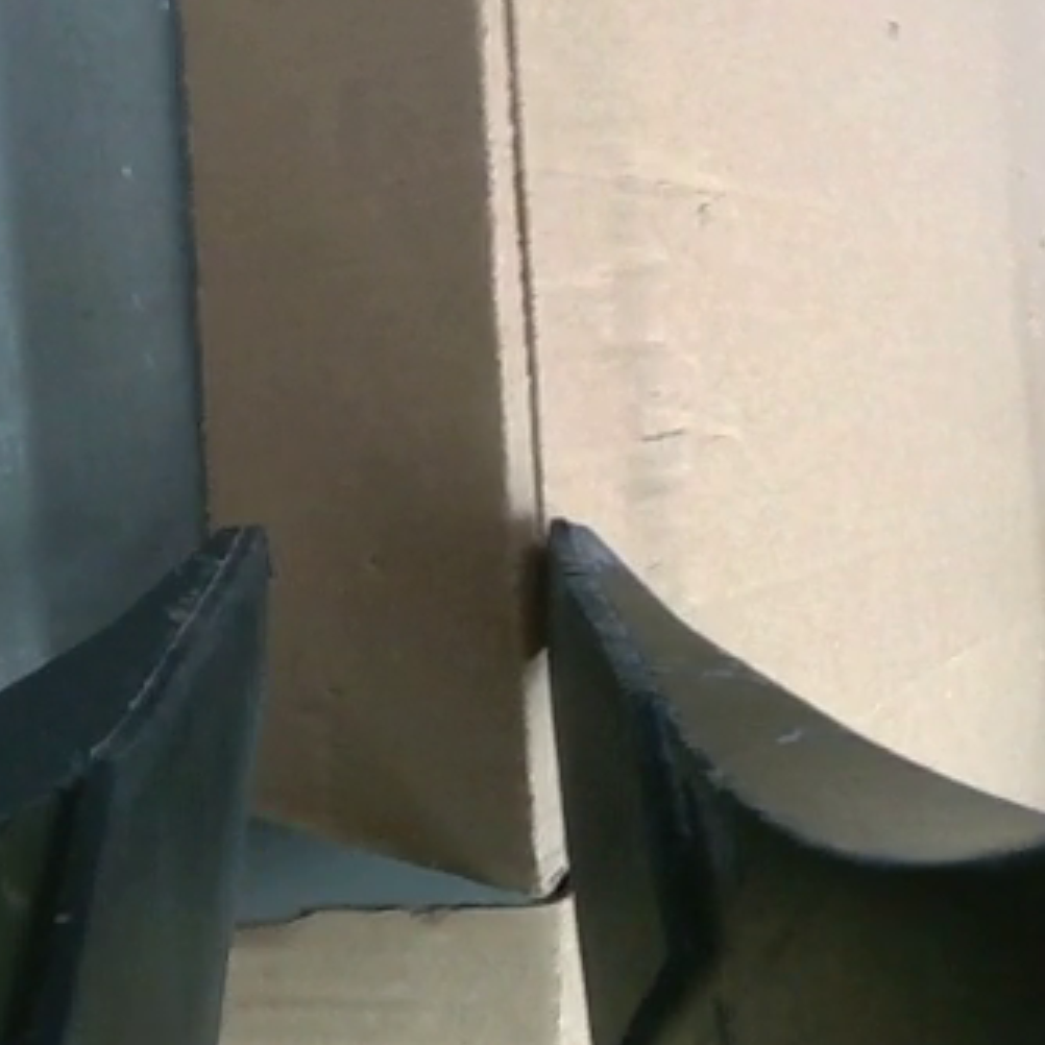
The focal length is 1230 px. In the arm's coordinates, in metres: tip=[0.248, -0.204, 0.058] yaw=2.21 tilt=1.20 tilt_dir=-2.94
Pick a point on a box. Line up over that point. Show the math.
Box: at (630, 39)
Going straight down, the gripper lands at: (399, 556)
Error right in the picture ≈ 0.028 m
Error up in the picture ≈ 0.070 m
Picture right, in the arm's axes = (cos(yaw), sin(yaw)) = (cos(2.21), sin(2.21)) = (-0.597, 0.803)
Picture up, in the arm's axes = (-sin(yaw), cos(yaw)) = (-0.803, -0.597)
Move = error right · picture right + error up · picture up = 0.028 · (-0.597, 0.803) + 0.070 · (-0.803, -0.597) = (-0.073, -0.019) m
New position = tip + move = (0.248, -0.204) + (-0.073, -0.019) = (0.175, -0.223) m
Distance to move = √((-0.073)² + (-0.019)²) = 0.075 m
Already lined up (within 0.02 m)? 0.075 ≥ 0.02, so no
